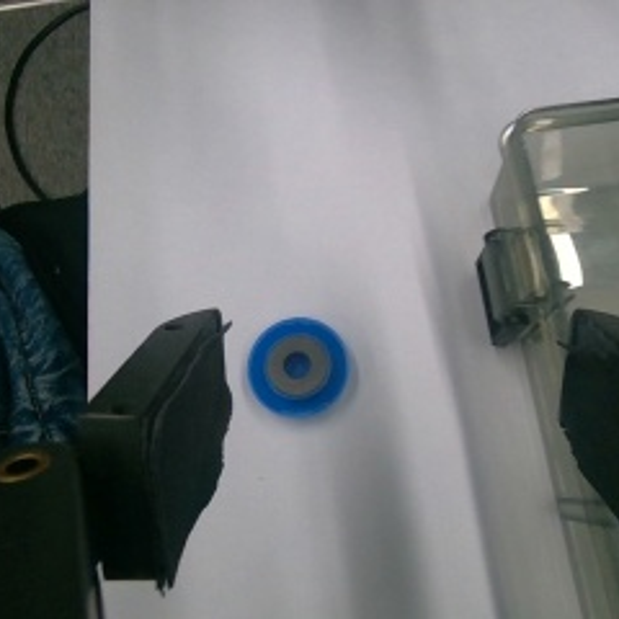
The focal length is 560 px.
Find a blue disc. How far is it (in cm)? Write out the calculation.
Position in the image: (297, 364)
Edge pixels: (248, 367), (346, 367)
Size in pixels = 346 − 248 = 98 px
Actual size ≈ 2.8 cm
Depth = focal length × actual size / size in pixels = 560 × 2.8 / 98 = 16.0 cm
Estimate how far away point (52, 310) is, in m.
0.250
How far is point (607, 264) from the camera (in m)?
0.173
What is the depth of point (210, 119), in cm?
19.4
